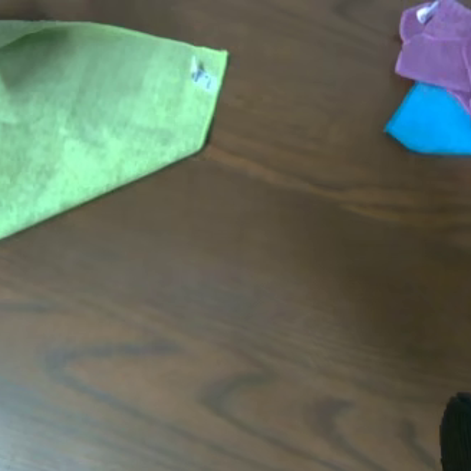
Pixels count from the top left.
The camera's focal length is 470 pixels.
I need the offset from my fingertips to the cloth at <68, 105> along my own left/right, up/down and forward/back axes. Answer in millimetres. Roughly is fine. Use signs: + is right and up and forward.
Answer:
-150, 14, 422
